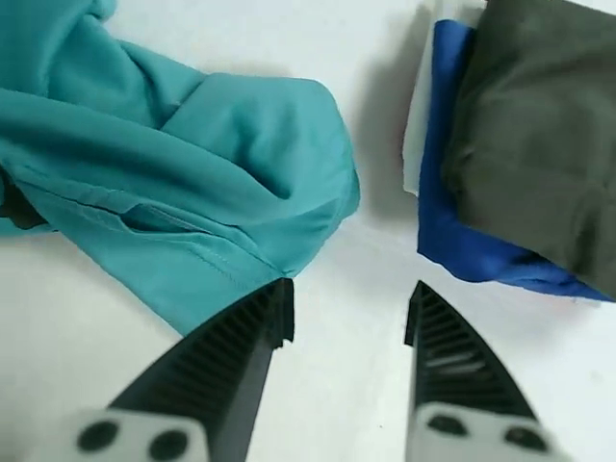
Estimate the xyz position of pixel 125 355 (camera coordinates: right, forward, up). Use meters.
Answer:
(-0.096, 0.218, -0.062)

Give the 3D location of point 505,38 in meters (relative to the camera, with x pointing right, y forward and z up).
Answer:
(0.089, 0.207, 0.092)

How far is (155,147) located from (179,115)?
24mm

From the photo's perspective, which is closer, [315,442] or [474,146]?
[474,146]

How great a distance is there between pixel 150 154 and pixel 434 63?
147 millimetres

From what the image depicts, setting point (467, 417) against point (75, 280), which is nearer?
point (467, 417)

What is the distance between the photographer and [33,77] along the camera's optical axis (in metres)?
0.201

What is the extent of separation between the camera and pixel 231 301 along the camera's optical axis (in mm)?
222

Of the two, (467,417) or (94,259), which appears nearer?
(467,417)

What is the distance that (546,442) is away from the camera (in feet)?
0.234

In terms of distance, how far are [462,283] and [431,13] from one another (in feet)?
0.547

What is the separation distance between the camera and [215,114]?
8.14 inches

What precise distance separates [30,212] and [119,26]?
107 mm

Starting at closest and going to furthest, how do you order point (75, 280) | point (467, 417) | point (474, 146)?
point (467, 417) → point (474, 146) → point (75, 280)

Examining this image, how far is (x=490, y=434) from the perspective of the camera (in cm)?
7.3

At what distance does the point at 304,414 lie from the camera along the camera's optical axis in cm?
23.5

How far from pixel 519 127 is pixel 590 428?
20.4 centimetres

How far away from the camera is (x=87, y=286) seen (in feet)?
0.713

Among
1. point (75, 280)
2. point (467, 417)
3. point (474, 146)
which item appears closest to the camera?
point (467, 417)

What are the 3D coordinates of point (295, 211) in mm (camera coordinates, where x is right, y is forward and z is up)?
(-11, 209, 10)

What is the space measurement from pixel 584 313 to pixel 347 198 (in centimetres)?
17.4

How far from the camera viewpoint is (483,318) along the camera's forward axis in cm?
26.1

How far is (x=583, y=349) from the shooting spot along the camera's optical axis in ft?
0.896
